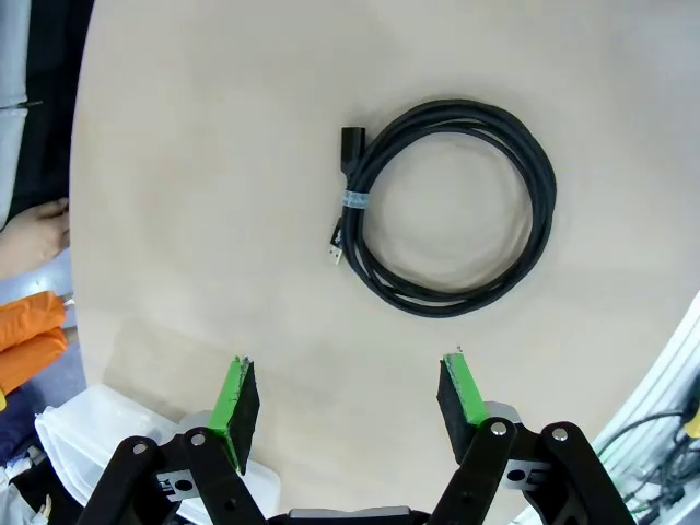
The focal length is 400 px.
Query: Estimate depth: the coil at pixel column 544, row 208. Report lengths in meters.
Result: Seen from the camera, the coil at pixel column 544, row 208 lies at a depth of 0.240 m.
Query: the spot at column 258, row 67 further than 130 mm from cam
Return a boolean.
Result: True
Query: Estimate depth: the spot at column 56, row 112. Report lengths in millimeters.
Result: In this image, the depth of the spot at column 56, row 112 is roughly 380 mm.
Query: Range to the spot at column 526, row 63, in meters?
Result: The spot at column 526, row 63 sits 0.221 m from the camera.
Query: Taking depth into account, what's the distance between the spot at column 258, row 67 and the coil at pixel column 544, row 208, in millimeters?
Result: The distance from the spot at column 258, row 67 to the coil at pixel column 544, row 208 is 226 mm.
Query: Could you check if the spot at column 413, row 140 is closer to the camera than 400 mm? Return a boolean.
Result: True
